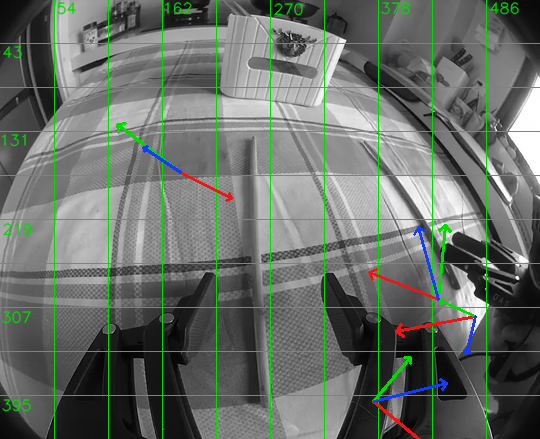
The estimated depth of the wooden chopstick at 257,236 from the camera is 15 cm.
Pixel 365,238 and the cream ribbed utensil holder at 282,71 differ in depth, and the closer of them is pixel 365,238.
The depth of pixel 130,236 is 13 cm.
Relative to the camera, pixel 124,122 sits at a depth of 19 cm.
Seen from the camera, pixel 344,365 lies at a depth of 11 cm.
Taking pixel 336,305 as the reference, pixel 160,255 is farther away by 4 cm.
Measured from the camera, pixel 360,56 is 54 cm away.
